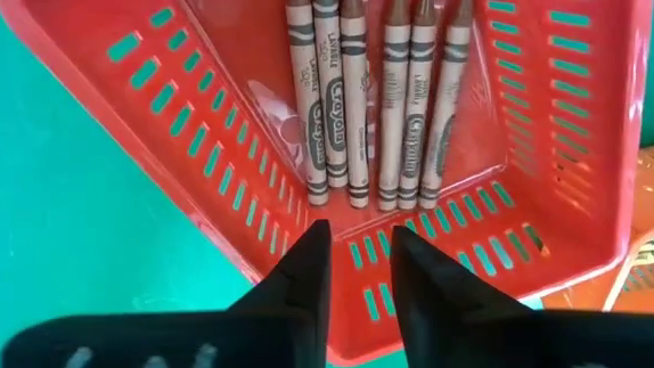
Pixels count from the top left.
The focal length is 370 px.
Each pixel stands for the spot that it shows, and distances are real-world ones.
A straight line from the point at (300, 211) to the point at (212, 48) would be 2.9 in long.
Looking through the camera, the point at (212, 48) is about 4.9 in away.
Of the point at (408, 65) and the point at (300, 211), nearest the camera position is the point at (408, 65).
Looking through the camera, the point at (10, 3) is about 2.4 in away.
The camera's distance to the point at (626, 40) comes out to 3.2 in.
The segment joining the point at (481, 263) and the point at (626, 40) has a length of 3.7 in.
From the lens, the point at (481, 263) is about 5.9 in away.
